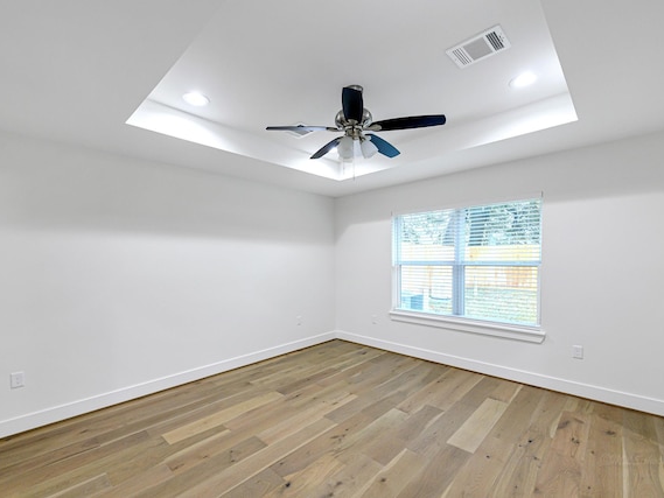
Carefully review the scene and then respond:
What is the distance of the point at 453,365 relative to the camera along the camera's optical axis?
13.4 feet

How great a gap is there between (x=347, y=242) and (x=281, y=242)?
1.17 meters

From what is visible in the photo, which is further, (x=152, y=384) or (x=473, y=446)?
(x=152, y=384)

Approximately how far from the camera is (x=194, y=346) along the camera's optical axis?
364cm

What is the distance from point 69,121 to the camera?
7.94ft

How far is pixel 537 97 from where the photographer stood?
2.75 meters

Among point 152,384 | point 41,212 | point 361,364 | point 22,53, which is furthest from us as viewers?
point 361,364

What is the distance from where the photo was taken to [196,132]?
9.67 ft

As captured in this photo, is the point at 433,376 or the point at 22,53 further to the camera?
the point at 433,376

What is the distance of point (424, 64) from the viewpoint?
88.9 inches

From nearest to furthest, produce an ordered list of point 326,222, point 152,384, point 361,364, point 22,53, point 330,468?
point 22,53
point 330,468
point 152,384
point 361,364
point 326,222

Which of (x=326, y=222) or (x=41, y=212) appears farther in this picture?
(x=326, y=222)

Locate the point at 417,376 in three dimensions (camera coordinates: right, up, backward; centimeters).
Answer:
(99, -149, -379)

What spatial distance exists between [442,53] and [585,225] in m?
2.34

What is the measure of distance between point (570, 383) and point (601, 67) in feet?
9.45

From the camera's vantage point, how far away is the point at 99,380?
295cm

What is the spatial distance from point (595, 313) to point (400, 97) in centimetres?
277

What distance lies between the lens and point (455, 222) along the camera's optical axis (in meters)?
4.17

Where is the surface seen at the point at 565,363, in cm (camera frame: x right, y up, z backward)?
(236, -116, -331)

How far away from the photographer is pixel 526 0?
169 cm

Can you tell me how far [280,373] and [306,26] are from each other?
11.4 ft

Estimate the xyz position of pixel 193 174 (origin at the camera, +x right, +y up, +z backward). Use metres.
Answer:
(-1.61, 0.86, -3.67)

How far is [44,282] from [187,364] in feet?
5.19
